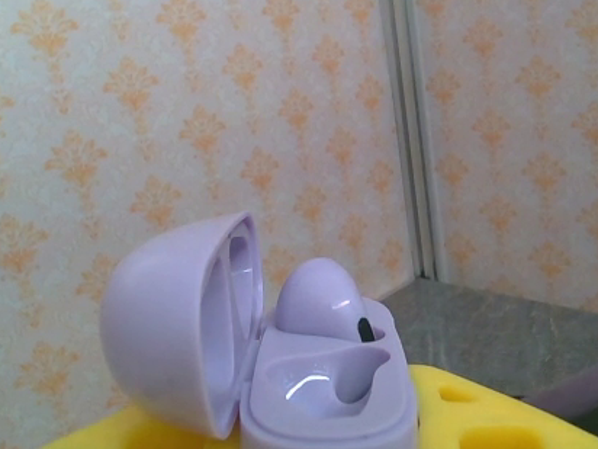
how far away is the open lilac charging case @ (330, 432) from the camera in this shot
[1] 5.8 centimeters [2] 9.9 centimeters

[1] 5.8 centimeters

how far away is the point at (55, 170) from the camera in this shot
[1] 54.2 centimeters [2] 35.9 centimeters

[1] 54.2 centimeters

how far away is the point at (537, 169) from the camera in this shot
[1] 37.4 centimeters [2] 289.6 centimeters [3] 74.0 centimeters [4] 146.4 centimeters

[3] 74.0 centimeters

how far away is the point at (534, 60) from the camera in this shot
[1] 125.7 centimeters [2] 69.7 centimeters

[2] 69.7 centimeters

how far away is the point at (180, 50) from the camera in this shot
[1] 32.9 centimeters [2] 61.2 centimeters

[2] 61.2 centimeters

